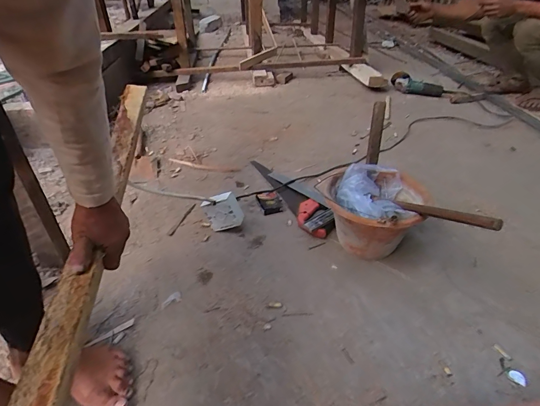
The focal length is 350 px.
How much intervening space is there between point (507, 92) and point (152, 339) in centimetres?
223.0

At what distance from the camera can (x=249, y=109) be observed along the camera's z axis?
1.794m

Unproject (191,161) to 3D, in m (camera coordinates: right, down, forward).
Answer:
(-0.297, -0.156, 1.315)

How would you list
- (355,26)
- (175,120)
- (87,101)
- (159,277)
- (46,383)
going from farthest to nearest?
1. (355,26)
2. (175,120)
3. (159,277)
4. (87,101)
5. (46,383)

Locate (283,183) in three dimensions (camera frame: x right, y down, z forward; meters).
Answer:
(0.046, -0.065, 1.174)

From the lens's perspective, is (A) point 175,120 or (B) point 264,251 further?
(A) point 175,120

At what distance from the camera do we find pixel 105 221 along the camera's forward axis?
547 mm

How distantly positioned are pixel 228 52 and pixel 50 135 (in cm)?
230.9

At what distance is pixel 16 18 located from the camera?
0.304 m

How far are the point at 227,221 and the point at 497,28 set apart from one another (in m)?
1.786

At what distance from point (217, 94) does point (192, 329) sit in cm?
144.8

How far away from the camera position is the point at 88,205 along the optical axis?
20.01 inches

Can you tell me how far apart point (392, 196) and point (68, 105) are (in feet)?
2.540

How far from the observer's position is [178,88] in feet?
6.289

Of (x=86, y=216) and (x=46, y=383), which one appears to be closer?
(x=46, y=383)

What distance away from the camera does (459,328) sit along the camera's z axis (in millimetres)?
755

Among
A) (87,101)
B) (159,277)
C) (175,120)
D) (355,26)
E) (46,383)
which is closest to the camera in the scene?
(46,383)

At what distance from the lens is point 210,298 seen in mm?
808

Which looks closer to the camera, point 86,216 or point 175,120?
point 86,216

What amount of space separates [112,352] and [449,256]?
0.855m

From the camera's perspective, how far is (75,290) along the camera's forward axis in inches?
18.57

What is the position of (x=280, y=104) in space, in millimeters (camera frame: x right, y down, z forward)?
(55, -517, 1829)

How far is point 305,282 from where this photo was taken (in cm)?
85.0
